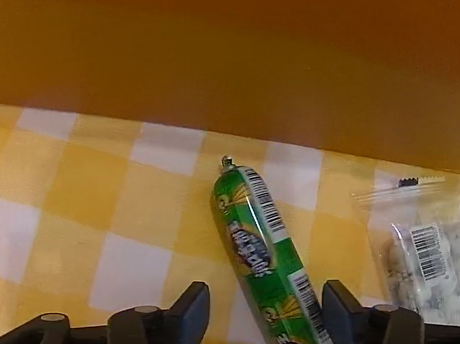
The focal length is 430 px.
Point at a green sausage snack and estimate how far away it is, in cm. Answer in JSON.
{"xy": [264, 260], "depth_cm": 15.5}
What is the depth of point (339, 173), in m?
0.20
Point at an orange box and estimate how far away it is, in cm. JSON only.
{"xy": [206, 36], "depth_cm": 12.0}
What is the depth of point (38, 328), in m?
0.09
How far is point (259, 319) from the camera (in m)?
0.17
